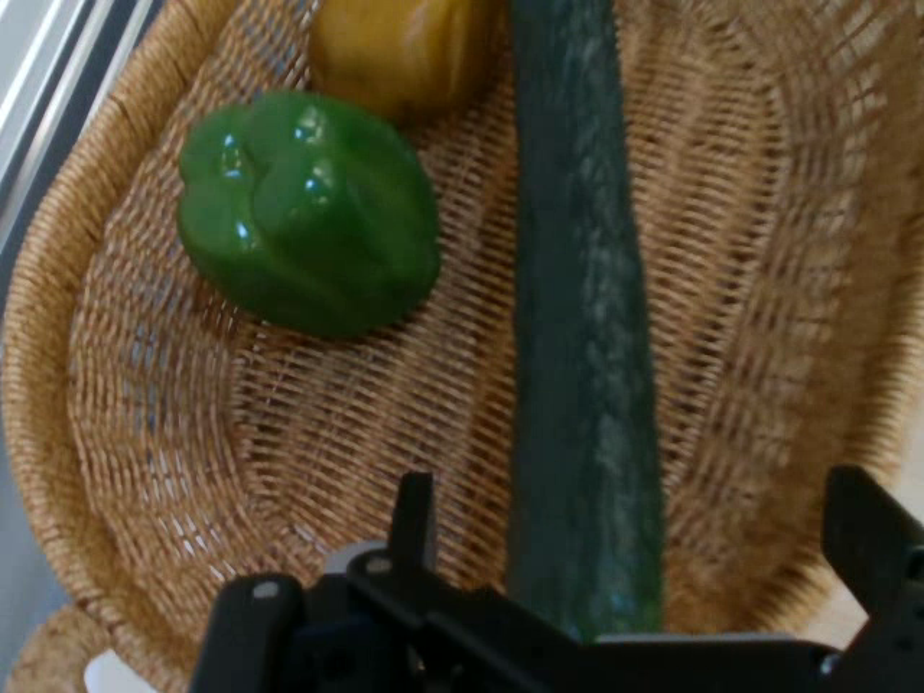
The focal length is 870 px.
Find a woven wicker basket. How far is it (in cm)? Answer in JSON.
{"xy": [189, 477], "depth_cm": 30.7}
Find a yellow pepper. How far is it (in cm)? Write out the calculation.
Location: (397, 51)
Endpoints: (311, 62), (490, 62)
Apparent size = 490 - 311 = 179 px
True size ≈ 6.8 cm
Depth = focal length × true size / apparent size = 870 × 6.8 / 179 = 33.1 cm
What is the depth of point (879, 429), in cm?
22.7
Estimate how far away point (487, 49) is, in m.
0.334
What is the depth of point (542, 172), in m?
0.262
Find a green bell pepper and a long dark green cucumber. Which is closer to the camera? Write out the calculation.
Green bell pepper: pixel (311, 215), depth ≈ 25.7 cm
Long dark green cucumber: pixel (586, 361), depth ≈ 23.0 cm
Compare the depths: 23.0 < 25.7
Closer: long dark green cucumber
